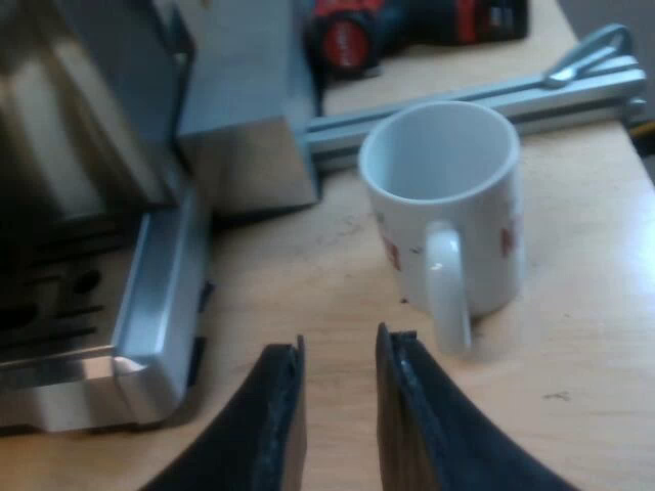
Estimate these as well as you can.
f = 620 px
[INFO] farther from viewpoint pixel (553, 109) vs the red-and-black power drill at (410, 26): the red-and-black power drill at (410, 26)
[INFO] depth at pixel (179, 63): 47.1 centimetres
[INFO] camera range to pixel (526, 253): 38.6 centimetres
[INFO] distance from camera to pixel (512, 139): 31.9 centimetres
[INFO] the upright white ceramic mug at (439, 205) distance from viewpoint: 30.0 centimetres
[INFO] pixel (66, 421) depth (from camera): 35.6 centimetres
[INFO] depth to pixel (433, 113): 35.0 centimetres
